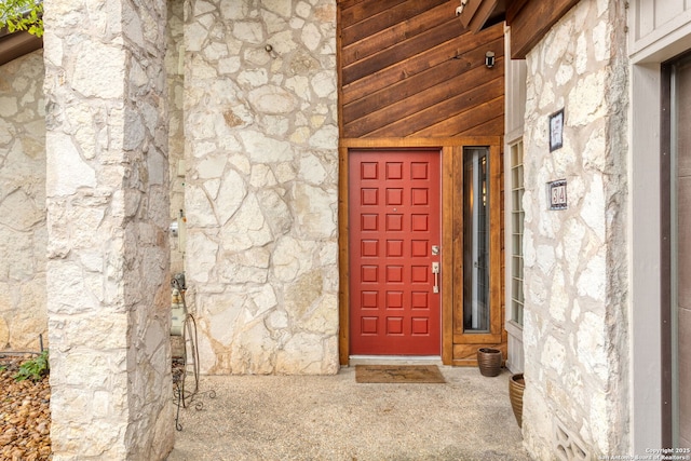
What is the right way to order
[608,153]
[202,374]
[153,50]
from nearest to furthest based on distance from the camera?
[608,153]
[153,50]
[202,374]

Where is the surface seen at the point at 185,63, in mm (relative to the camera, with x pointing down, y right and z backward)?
(-1552, -1487, -4160)

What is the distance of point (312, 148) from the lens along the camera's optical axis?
4109 millimetres

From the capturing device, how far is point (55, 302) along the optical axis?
6.84ft

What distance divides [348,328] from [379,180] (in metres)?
1.46

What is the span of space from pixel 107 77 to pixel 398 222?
2863 millimetres

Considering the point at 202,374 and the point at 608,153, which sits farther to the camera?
the point at 202,374

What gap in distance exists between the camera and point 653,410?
180 cm

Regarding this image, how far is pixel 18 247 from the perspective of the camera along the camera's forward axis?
14.0 ft

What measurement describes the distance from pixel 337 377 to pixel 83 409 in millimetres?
2295

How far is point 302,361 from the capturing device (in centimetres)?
409

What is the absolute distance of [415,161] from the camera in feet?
14.2

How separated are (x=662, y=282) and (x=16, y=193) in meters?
5.07

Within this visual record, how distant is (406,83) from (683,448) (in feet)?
11.2

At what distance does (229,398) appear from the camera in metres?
3.54

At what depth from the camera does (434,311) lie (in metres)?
4.36

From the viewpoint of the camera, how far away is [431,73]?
422 centimetres

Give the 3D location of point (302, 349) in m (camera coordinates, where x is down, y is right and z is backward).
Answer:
(1.08, -0.39, -4.09)

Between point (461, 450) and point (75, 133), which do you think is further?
point (461, 450)

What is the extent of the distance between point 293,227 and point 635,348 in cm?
287

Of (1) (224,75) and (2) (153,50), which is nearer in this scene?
(2) (153,50)

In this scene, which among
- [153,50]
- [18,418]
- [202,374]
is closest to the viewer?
[153,50]

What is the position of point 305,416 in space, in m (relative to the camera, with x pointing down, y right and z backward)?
(1.33, -0.29, -3.22)
